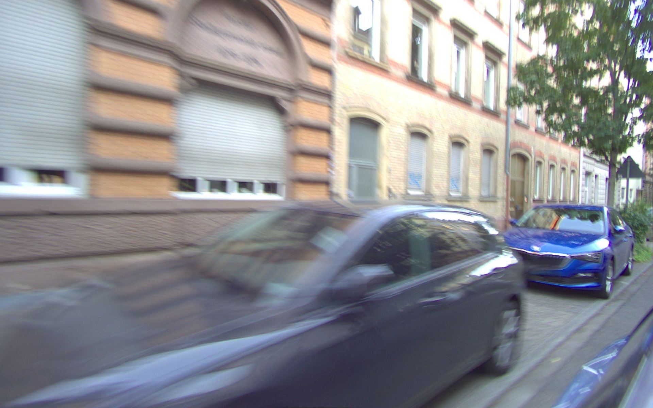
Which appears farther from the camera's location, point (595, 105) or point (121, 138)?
point (595, 105)

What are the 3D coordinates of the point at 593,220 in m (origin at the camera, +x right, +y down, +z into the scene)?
(5.54, 0.41, 6.89)

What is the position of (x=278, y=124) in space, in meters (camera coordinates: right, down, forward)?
(-0.97, -1.61, 7.48)

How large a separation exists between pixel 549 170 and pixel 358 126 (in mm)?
14257

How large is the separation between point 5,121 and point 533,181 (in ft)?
61.0

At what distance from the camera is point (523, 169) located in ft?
52.6

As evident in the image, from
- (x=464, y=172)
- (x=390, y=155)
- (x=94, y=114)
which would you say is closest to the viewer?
(x=94, y=114)

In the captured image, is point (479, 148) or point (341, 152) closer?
point (341, 152)

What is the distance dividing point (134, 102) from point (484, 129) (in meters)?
12.0

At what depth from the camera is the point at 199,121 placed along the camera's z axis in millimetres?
6358

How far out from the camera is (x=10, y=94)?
456 cm

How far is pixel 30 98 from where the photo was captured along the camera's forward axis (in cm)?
469

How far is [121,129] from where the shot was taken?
5.09 m

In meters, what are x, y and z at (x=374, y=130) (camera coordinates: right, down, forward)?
(1.42, -1.83, 9.21)

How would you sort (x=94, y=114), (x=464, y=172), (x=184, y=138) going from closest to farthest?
(x=94, y=114), (x=184, y=138), (x=464, y=172)

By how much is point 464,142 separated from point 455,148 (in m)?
0.49

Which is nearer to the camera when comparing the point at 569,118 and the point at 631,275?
the point at 631,275

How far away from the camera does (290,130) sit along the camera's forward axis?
7.44m

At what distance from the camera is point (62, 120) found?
4.92 metres

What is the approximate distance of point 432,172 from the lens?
10701 millimetres

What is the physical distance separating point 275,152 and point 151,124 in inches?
107

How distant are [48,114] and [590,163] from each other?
2785 centimetres

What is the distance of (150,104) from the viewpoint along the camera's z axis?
212 inches
